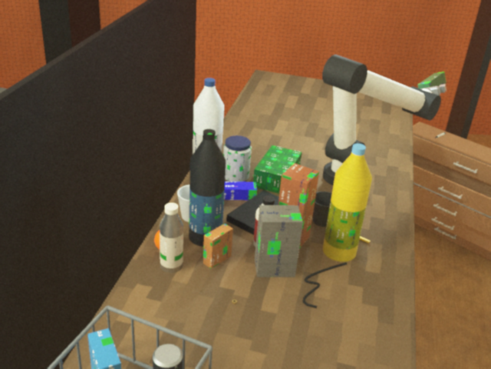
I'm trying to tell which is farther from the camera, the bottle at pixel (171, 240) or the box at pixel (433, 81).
box
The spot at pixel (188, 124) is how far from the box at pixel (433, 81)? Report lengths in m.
1.15
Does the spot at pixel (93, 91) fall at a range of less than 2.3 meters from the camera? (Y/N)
Y
